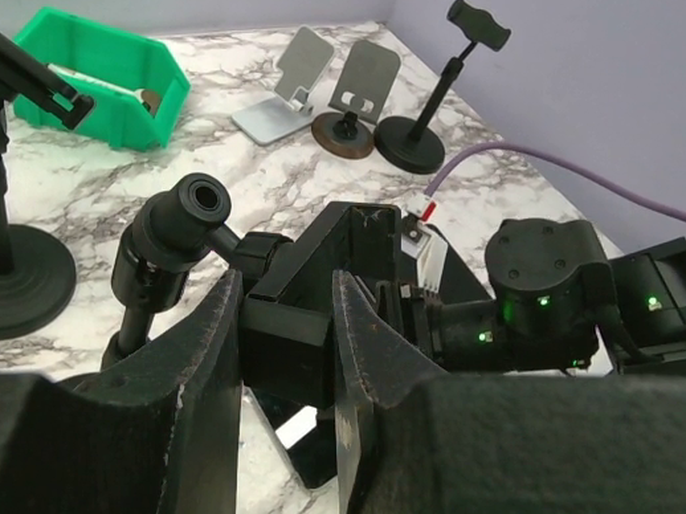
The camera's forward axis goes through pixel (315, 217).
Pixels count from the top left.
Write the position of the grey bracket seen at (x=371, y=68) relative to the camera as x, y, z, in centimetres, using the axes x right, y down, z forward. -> (7.2, -19.3, 67.4)
